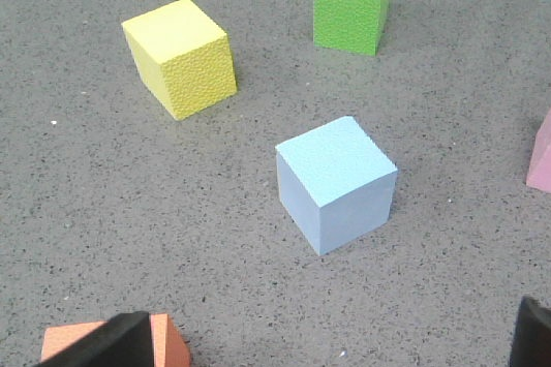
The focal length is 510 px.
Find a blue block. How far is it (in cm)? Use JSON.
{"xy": [336, 180], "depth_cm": 32.0}
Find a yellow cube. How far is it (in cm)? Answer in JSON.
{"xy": [180, 49], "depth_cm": 38.7}
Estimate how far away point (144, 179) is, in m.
0.392
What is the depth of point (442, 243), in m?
0.367
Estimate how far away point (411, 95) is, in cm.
45.3
